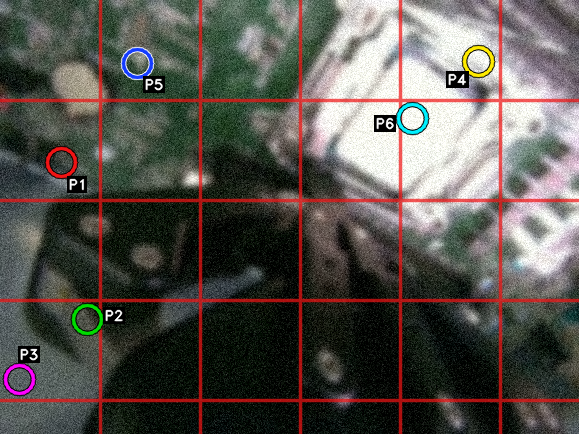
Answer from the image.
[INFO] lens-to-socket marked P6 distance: 13.5 centimeters
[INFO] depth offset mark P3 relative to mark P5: 10.1 centimeters
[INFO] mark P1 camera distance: 15.7 centimeters
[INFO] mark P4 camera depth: 12.9 centimeters
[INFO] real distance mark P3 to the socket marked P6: 28.6 centimeters
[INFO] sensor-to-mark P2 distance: 6.6 centimeters
